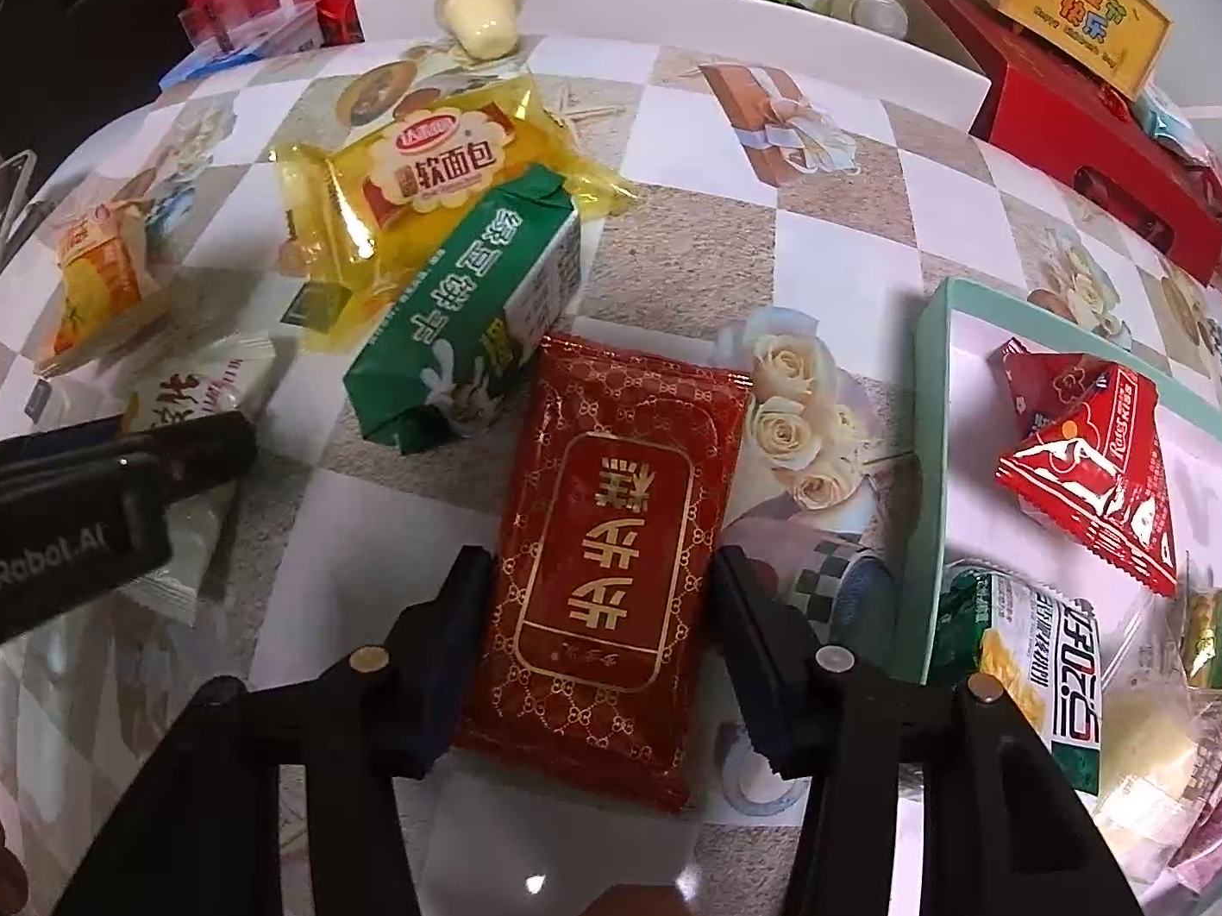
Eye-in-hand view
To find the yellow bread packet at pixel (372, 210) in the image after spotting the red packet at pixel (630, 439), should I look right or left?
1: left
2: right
1: left
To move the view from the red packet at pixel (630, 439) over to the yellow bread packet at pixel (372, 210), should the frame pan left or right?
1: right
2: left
2: left
